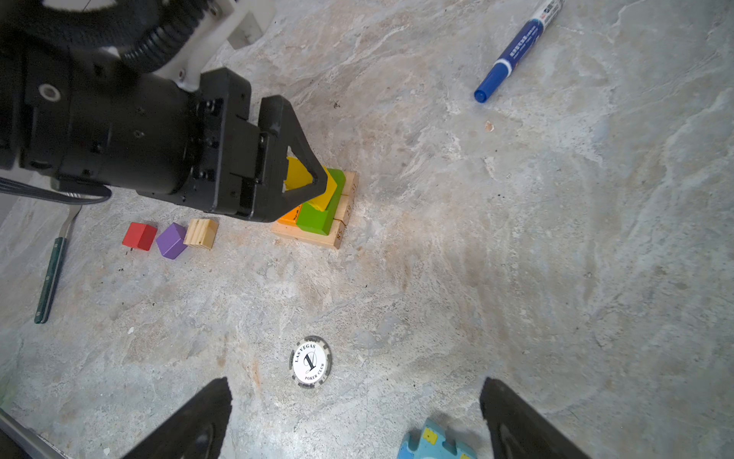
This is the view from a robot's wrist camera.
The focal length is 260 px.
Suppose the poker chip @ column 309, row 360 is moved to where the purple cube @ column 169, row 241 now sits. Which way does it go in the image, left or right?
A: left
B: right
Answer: A
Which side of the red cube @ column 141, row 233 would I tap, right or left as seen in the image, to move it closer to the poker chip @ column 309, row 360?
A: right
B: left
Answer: B
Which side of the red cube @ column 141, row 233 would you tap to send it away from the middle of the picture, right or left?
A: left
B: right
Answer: B
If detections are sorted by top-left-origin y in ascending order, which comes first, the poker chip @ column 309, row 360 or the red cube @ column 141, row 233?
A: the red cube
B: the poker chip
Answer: A
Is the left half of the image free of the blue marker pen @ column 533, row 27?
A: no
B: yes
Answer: B
